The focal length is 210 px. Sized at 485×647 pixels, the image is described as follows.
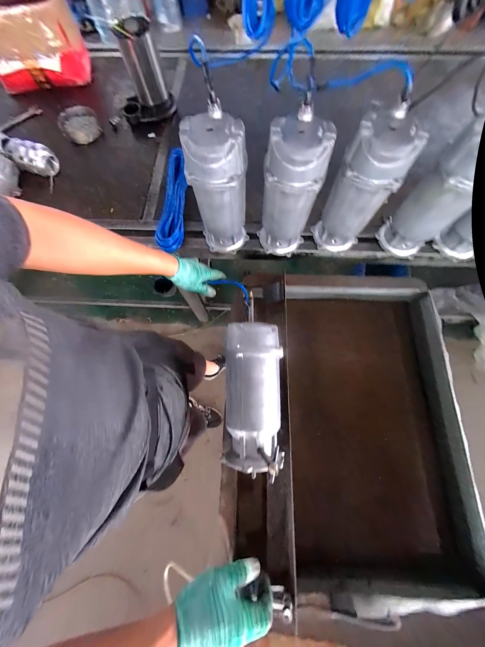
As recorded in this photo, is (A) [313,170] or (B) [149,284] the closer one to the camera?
(A) [313,170]

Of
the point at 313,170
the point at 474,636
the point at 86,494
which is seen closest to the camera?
the point at 86,494

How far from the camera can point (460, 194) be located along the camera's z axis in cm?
45.0

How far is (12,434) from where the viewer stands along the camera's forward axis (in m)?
0.16

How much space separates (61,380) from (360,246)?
779 millimetres

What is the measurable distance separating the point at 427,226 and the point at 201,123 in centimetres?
59.2

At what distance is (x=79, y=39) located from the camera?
3.070ft

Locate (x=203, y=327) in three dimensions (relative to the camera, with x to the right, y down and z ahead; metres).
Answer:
(-0.260, 0.030, 1.436)

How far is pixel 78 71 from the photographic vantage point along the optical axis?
3.094ft

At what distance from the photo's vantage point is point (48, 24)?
80.2 centimetres

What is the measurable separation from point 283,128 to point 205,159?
6.33 inches

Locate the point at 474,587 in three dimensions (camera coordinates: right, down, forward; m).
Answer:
(0.480, 0.545, 0.440)

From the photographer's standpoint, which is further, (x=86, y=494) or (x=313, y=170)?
(x=313, y=170)

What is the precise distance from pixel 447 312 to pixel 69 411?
185.4 cm

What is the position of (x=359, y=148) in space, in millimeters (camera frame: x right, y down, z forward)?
(231, -344, 419)

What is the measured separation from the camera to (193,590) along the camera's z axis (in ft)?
1.00

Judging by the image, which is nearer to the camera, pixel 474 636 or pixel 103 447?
pixel 103 447

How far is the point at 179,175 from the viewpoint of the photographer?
2.243 ft

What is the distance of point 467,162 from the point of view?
16.26 inches

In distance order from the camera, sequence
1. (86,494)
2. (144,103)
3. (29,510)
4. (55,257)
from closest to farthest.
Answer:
(29,510)
(86,494)
(55,257)
(144,103)

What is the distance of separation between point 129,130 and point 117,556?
1989 mm

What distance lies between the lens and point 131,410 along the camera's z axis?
0.29 meters

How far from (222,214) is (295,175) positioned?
0.18 m
